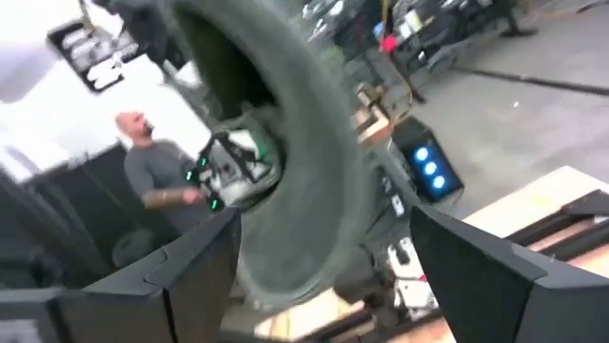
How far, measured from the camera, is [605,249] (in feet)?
1.403

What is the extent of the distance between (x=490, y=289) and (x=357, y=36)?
14.896ft

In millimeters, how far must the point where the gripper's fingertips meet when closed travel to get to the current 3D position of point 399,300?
497

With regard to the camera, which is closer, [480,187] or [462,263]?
[462,263]

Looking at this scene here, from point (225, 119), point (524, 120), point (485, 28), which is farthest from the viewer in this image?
point (485, 28)

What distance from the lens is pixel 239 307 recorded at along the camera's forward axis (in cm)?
261.9

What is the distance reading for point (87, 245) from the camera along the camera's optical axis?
0.513m

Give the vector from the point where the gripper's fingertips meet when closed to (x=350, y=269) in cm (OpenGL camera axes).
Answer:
(6.2, -13.1, -35.8)

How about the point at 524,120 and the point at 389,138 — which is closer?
the point at 389,138

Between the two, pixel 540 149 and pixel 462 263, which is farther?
pixel 540 149

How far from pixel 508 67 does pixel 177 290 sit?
13.633 feet

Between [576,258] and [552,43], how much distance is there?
12.292ft

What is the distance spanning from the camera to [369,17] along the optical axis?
13.354ft

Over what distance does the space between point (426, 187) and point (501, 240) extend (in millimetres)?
2191

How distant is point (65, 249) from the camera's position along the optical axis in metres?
0.488

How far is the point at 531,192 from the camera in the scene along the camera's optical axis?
582 millimetres

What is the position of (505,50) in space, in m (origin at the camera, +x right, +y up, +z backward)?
(2.486, 1.461, -3.736)

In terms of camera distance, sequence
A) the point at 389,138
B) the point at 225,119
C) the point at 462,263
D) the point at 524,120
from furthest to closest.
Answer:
1. the point at 524,120
2. the point at 389,138
3. the point at 225,119
4. the point at 462,263

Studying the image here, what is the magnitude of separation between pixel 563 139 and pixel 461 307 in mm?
2534

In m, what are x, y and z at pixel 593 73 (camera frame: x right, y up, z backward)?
(2.219, 0.736, -2.333)

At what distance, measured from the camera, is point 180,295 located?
63 mm

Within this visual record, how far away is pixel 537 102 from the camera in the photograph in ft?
8.250

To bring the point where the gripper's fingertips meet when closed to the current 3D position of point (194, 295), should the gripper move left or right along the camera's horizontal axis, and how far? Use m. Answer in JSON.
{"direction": "left", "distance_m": 0.035}

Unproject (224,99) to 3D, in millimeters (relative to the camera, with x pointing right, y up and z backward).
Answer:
(-44, 40, -175)

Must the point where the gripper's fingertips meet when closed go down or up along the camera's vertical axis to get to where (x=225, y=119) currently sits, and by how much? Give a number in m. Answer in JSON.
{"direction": "up", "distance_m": 0.048}

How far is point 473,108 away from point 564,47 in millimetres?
955

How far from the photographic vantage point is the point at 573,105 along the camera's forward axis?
2.199 metres
